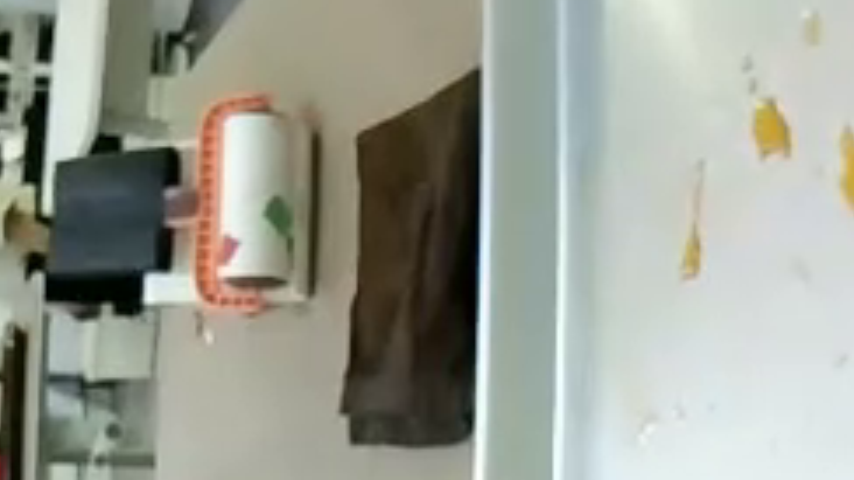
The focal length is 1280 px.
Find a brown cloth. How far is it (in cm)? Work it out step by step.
Position in the image: (407, 383)
Endpoints: (408, 446), (417, 106)
Size in the image = √((417 − 408)² + (446 − 106)²) = 340 px
Physical size ≈ 16.4 cm
Depth = focal length × physical size / size in the image = 1280 × 16.4 / 340 = 61.7 cm
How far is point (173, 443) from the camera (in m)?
1.173
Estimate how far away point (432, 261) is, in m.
0.570
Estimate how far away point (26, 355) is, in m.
2.491
